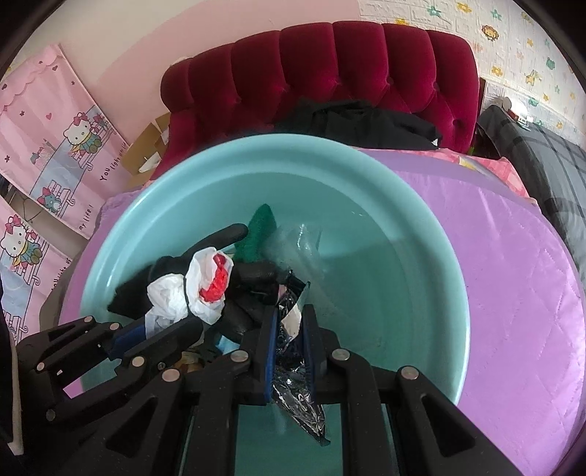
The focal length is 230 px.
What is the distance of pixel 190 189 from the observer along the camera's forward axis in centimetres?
17.3

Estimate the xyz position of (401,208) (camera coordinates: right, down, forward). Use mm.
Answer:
(55, -22, 101)

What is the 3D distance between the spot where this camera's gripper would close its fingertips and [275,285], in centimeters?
2.0

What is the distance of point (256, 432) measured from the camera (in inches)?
4.76

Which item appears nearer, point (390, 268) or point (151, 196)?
point (390, 268)

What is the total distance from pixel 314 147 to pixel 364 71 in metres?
0.645

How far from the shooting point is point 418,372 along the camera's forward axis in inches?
2.49

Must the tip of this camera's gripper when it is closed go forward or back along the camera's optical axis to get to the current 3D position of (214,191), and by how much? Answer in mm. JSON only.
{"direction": "forward", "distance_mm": 44}

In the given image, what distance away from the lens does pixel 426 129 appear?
0.549 metres

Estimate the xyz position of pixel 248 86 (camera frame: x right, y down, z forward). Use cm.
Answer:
(-13.5, -55.1, 59.2)

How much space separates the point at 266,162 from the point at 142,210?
0.122 metres

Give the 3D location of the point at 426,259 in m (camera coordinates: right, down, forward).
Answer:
(0.061, 0.003, 0.087)

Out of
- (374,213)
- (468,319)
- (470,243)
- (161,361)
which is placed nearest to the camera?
(468,319)

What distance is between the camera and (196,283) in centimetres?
12.4

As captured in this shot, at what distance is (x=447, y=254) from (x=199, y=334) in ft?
0.446

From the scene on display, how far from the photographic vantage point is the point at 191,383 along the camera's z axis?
0.217 feet

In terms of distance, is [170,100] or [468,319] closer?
[468,319]

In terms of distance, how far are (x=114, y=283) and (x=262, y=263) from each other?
138 mm

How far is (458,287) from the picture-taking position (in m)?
0.072

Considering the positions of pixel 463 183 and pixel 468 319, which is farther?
pixel 463 183

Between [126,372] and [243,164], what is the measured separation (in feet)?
0.501

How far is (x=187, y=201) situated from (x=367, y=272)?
15.4 centimetres

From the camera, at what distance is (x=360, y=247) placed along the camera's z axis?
133 mm

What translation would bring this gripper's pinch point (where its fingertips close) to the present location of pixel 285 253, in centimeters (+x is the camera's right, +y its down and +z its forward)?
(-0.4, -3.6, 2.9)

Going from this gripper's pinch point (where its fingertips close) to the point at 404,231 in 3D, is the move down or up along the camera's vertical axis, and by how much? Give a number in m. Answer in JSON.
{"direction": "up", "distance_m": 0.047}

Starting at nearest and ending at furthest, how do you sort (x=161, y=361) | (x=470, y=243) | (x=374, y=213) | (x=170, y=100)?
(x=161, y=361) → (x=374, y=213) → (x=470, y=243) → (x=170, y=100)

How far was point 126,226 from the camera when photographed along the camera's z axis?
168 millimetres
